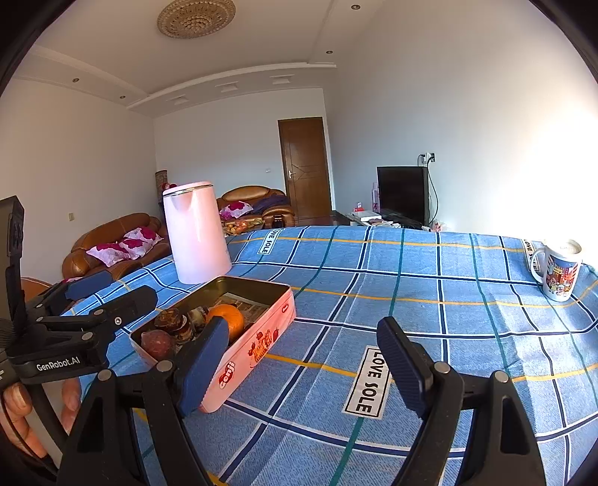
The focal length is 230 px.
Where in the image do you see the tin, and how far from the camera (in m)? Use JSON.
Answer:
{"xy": [258, 337], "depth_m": 0.245}

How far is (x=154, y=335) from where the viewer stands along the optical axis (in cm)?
22.1

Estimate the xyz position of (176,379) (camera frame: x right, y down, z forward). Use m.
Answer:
(-0.045, 0.044, 0.066)

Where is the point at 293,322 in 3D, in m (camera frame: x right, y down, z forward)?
(-0.011, 0.091, 0.314)

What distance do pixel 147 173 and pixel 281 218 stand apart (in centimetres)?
277.5

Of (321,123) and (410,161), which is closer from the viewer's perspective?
(410,161)

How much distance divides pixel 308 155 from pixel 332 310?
14.420ft

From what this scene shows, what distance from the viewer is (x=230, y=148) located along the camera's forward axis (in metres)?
3.843

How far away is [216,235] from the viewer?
0.483m

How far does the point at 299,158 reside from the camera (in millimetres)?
4192

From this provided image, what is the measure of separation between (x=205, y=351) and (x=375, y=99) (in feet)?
9.037

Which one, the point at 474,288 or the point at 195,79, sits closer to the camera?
the point at 474,288

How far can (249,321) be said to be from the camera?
0.325m

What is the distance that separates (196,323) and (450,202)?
1683 millimetres

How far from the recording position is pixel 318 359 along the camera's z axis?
9.41 inches

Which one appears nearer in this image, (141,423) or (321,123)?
(141,423)

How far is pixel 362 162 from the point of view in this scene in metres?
2.794

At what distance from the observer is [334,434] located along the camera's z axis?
14.9cm
